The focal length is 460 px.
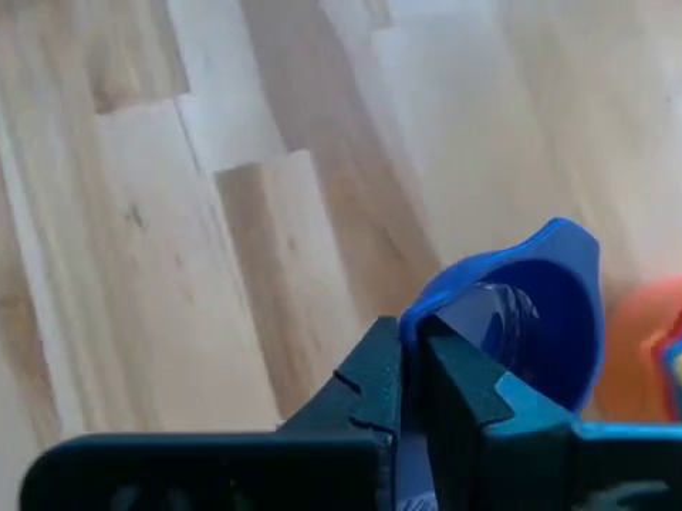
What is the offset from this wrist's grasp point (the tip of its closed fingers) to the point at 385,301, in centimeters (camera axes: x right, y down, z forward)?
(0.4, 0.2, 9.6)

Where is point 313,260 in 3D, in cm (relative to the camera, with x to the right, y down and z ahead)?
(-1.2, 0.2, 20.6)

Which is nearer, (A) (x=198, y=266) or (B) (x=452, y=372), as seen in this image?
(B) (x=452, y=372)

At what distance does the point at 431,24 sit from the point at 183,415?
21.2 centimetres

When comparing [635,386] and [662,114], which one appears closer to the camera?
[635,386]

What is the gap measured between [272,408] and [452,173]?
132 millimetres

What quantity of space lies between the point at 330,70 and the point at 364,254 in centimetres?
8.9

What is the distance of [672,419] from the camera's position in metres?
0.148

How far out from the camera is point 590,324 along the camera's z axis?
12.6 cm

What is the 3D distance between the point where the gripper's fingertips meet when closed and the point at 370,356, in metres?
0.029

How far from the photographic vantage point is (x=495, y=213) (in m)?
0.210

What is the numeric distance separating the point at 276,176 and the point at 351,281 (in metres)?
0.058

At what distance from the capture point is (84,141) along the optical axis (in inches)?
8.32

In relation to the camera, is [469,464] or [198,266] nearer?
[469,464]

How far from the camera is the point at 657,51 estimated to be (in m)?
0.221

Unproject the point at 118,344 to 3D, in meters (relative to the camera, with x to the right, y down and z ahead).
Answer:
(-0.095, 0.038, 0.201)

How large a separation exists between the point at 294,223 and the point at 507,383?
0.150m

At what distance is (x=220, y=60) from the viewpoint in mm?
217

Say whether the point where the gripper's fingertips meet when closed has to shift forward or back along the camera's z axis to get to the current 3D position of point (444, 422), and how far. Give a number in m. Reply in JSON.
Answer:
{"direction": "back", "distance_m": 0.034}

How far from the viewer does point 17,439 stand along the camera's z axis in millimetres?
196

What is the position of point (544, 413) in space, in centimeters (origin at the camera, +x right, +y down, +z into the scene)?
(2.8, 2.2, 6.1)

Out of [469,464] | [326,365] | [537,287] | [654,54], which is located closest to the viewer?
[469,464]

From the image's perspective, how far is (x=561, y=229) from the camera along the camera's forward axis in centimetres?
12.6

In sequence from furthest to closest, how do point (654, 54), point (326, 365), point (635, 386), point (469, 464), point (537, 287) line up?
point (654, 54)
point (326, 365)
point (635, 386)
point (537, 287)
point (469, 464)

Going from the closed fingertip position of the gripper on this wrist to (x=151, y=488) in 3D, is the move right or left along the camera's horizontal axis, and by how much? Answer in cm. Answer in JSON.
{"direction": "left", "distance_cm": 3.1}

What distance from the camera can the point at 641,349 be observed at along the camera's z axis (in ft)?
0.521

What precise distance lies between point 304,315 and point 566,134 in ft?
0.493
